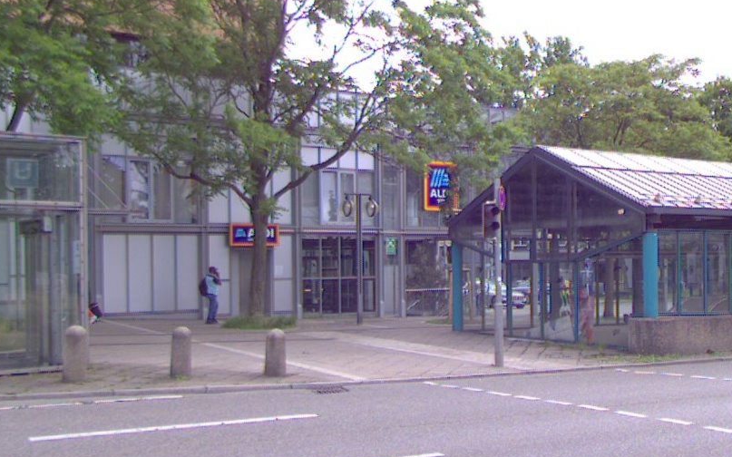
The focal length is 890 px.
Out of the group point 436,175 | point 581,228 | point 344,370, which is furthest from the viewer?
point 436,175

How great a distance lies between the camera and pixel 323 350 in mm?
17511

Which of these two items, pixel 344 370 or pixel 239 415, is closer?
pixel 239 415

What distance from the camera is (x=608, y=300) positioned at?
33.3 metres

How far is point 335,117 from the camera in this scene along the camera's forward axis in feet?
93.1

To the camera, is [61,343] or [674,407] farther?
[61,343]

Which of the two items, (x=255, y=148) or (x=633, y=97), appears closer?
(x=255, y=148)

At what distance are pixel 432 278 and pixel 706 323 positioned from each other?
2098cm

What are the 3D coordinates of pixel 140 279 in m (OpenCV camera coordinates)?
(-7.07, 1.58, 29.43)

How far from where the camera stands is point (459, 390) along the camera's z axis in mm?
12054

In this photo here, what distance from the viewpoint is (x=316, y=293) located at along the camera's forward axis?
106 ft

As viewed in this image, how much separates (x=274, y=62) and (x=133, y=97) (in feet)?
13.0

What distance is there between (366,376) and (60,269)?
207 inches

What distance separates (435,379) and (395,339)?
679 centimetres

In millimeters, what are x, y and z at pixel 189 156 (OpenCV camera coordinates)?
(-4680, -1856, 24972)

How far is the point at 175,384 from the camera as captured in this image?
43.1ft

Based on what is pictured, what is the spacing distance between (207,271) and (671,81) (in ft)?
58.5

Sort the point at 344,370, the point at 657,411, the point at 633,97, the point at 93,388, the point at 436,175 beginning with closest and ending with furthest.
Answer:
1. the point at 657,411
2. the point at 93,388
3. the point at 344,370
4. the point at 633,97
5. the point at 436,175

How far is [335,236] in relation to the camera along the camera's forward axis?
3286 cm

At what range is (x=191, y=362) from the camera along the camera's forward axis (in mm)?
14915

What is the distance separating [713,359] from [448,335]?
657 cm

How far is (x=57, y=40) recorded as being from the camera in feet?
54.6

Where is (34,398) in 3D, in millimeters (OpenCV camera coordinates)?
(-4233, 2129, 12096)
